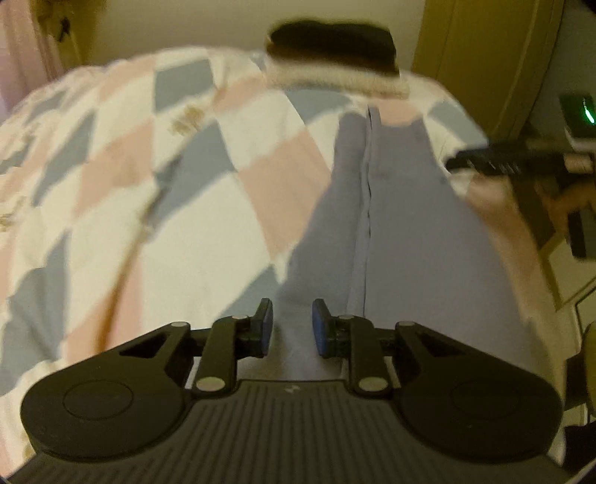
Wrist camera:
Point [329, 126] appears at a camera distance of 36.9 centimeters.
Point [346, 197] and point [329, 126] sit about 16.9 centimeters from each other.
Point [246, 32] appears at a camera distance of 120.6 centimeters.
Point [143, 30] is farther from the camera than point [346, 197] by 91.1 centimeters.
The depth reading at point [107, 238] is 24.9 centimeters.
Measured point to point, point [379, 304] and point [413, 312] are 2.7 centimeters apart.
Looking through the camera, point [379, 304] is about 18.2 centimeters away.
